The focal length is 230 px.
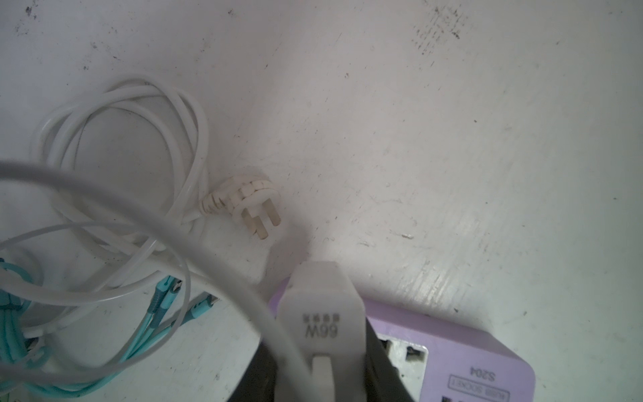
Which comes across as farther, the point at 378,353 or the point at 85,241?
the point at 85,241

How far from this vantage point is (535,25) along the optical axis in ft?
0.559

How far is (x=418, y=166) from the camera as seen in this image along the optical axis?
0.167 meters

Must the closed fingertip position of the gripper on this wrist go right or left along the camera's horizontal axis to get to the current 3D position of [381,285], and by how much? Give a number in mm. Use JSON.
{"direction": "right", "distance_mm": 45}

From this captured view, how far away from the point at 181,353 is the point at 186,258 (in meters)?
0.066

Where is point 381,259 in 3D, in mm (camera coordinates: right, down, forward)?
(44, 42, 164)

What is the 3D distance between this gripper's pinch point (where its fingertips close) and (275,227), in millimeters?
87

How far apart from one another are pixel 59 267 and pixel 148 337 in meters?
0.089

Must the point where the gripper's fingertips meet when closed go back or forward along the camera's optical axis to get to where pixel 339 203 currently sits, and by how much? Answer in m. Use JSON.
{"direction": "forward", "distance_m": 0.073}

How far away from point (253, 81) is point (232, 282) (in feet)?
0.474

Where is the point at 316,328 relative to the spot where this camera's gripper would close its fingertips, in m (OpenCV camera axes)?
(0.000, -0.011, -0.022)

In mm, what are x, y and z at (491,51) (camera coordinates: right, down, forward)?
(130, -103, 171)

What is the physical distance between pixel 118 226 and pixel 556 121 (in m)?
0.338

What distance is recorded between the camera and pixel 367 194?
167 millimetres

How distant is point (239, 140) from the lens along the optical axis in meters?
0.175

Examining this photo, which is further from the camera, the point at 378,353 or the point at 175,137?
the point at 175,137

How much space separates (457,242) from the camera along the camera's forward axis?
162 mm

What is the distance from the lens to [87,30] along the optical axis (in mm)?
187

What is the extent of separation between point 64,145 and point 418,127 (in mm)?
279

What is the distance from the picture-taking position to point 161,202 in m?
0.175

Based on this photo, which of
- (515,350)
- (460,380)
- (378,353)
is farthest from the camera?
(515,350)

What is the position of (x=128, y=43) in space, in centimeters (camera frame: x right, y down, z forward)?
(-15.8, -11.8, 18.5)

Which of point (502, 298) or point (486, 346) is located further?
point (502, 298)

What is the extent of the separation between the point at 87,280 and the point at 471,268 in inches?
11.32

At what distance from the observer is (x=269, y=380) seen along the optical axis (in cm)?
6.6

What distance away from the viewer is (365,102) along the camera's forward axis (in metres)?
0.172

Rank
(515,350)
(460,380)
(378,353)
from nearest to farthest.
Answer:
1. (378,353)
2. (460,380)
3. (515,350)
